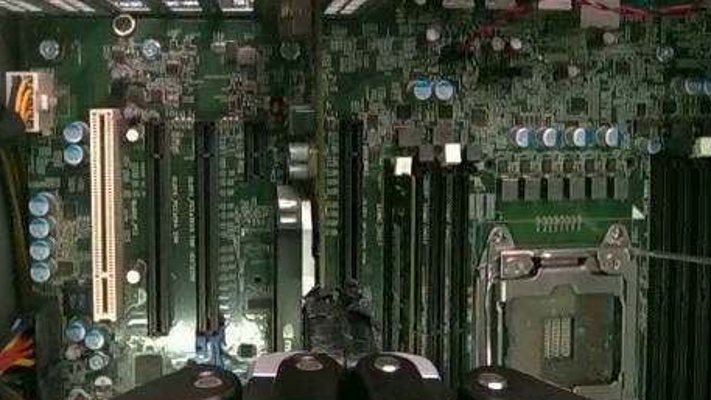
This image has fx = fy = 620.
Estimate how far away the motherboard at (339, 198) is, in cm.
27.1
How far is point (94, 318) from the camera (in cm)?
24.5
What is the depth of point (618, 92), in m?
0.28
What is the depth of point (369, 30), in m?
0.27
